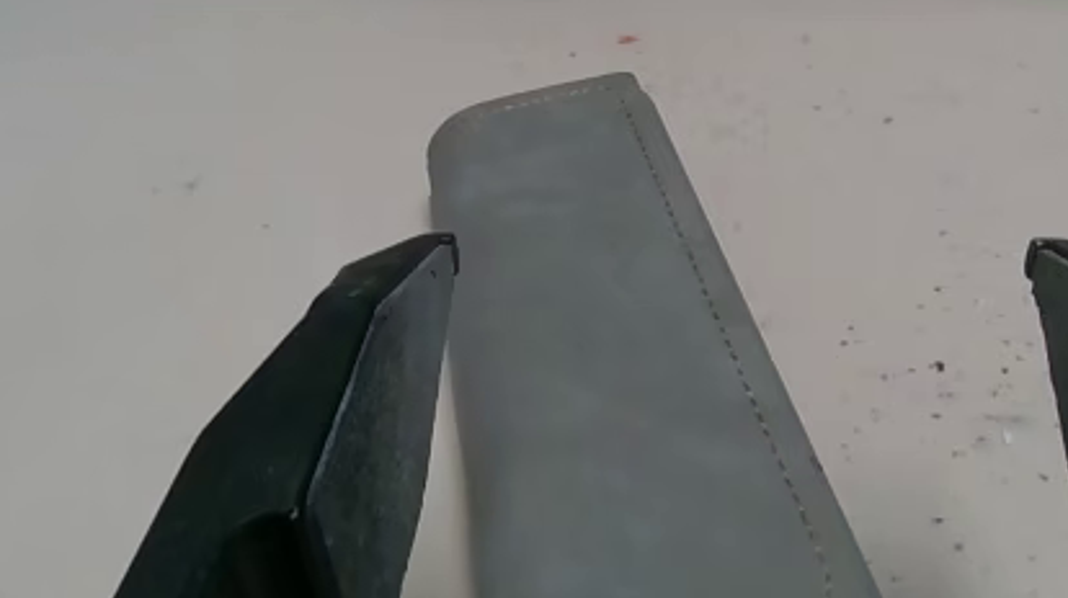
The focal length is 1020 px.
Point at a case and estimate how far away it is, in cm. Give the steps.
Position in the image: (617, 385)
Edges: (465, 485), (765, 347)
Apparent size = √((765 − 465)² + (485 − 347)²) = 330 px
Real size ≈ 5.7 cm
Depth = focal length × real size ÷ apparent size = 1020 × 5.7 ÷ 330 = 17.6 cm
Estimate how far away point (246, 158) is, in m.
0.29
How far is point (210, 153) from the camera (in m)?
0.29
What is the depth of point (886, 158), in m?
0.26
